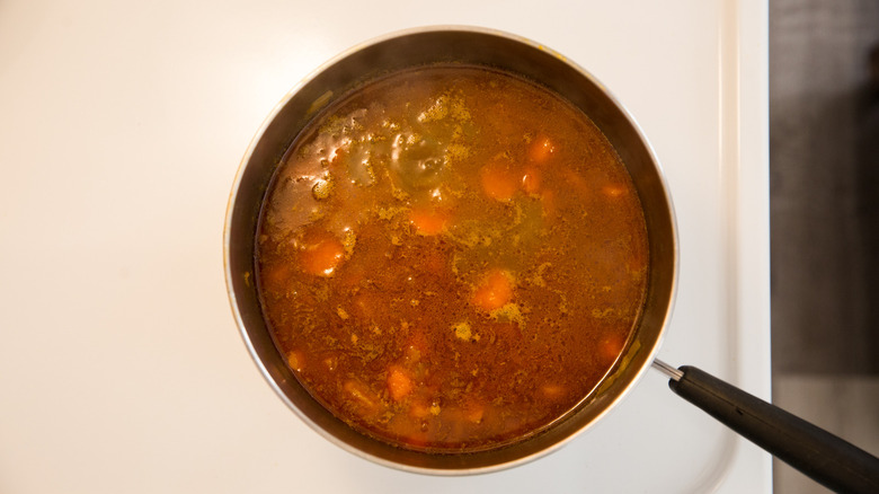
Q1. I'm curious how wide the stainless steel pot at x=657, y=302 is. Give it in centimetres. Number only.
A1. 19.0

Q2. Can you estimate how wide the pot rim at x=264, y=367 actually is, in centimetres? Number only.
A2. 19.6

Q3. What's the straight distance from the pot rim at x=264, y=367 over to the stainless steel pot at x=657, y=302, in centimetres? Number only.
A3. 17.8

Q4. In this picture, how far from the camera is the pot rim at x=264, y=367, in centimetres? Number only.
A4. 34.3

